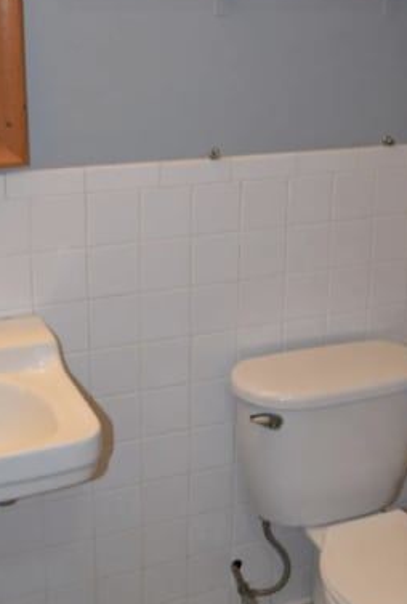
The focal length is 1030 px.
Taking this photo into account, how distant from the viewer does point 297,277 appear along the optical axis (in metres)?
2.41

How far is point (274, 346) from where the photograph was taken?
2.45 meters

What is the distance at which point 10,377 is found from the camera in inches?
78.9

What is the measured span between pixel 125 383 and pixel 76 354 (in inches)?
5.5

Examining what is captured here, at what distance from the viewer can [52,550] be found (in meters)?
2.38

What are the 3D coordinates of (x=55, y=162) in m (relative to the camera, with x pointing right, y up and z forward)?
(-0.30, 0.29, 2.12)

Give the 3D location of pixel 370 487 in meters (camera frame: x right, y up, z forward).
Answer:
(0.39, -0.43, 2.41)

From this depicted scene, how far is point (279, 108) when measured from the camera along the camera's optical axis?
7.46 ft

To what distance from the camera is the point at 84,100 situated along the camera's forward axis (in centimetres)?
210

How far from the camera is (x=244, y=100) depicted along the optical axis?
88.0 inches

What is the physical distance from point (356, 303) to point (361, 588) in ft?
2.27

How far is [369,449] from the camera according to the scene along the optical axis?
2360 millimetres

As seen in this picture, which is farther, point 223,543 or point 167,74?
point 223,543

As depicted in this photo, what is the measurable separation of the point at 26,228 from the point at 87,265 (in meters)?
0.16

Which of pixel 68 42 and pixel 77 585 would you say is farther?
pixel 77 585

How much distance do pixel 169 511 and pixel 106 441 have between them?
0.26m

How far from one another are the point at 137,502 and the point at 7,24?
111 cm

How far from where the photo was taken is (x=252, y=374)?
2317 millimetres

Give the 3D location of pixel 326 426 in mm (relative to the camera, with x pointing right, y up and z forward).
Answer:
(271, -274, 2288)

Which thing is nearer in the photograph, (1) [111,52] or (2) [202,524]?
(1) [111,52]

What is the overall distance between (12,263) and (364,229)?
84cm
